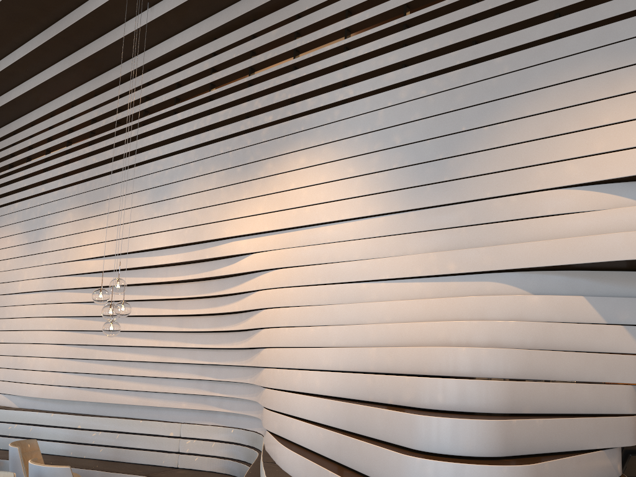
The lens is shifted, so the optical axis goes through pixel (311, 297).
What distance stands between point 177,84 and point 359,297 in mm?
3743

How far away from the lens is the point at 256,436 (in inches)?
233

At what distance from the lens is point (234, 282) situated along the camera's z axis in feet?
18.1

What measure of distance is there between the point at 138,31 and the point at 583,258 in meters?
5.51

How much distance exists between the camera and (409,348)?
11.3ft

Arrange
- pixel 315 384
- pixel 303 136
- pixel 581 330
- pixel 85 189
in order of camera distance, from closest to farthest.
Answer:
pixel 581 330
pixel 315 384
pixel 303 136
pixel 85 189

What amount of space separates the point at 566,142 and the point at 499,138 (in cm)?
46

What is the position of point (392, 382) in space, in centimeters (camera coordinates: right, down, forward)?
(48, 50, 326)

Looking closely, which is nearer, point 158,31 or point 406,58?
point 406,58

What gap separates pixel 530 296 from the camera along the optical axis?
348cm

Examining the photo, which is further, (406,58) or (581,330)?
(406,58)

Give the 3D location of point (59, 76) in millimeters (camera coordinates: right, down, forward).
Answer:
(-3419, -3002, 7438)

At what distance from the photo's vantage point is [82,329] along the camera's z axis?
23.0 feet

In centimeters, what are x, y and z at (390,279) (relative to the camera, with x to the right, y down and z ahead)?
(62, -14, 431)

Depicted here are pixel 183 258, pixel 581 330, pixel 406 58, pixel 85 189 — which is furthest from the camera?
pixel 85 189

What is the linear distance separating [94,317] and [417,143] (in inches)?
191

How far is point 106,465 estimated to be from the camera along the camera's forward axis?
6.54m

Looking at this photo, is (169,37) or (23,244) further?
(23,244)

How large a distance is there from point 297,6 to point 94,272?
12.9ft

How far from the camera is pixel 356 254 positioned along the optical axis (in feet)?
14.7

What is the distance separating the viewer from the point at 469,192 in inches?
156

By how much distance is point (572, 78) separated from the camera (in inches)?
143

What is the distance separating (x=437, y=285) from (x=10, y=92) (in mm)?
7509
